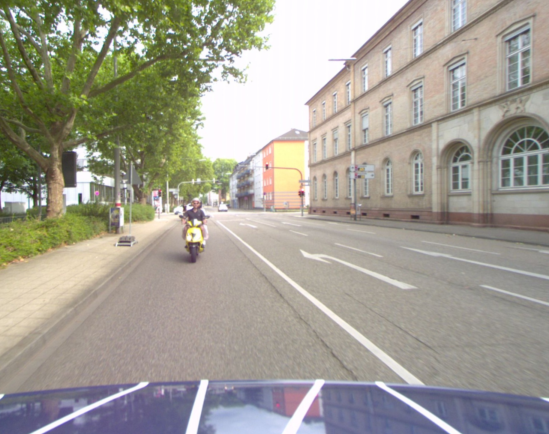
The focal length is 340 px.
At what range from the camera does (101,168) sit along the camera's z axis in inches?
1369

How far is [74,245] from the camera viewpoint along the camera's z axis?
10.8 meters

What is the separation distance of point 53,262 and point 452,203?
65.8ft

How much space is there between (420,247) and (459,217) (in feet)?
31.4

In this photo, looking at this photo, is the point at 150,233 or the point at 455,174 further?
the point at 455,174

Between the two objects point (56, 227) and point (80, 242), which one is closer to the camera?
point (56, 227)

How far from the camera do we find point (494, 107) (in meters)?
17.8

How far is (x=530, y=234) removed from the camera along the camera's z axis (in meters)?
16.4

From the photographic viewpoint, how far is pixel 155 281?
7.10 metres

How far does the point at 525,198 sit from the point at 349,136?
59.7 ft

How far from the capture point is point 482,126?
60.6ft

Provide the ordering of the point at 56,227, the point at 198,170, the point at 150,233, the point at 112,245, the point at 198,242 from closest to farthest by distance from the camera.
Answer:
the point at 198,242
the point at 56,227
the point at 112,245
the point at 150,233
the point at 198,170

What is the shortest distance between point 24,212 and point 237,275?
22.0 metres

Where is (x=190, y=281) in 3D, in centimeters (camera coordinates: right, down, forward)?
(-186, 139, 719)

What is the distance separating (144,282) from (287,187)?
53.7m

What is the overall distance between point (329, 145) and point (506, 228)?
21.7m

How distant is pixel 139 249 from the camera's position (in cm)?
1105

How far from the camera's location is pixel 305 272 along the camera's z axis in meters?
8.14

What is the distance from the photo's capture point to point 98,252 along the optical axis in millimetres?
9935

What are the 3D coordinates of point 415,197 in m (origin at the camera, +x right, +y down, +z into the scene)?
(8.30, -1.23, 23.47)

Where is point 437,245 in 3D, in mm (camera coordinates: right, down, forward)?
(5271, 968, 12996)

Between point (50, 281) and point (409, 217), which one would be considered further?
point (409, 217)

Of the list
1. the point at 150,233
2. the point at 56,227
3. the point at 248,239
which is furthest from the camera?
the point at 150,233
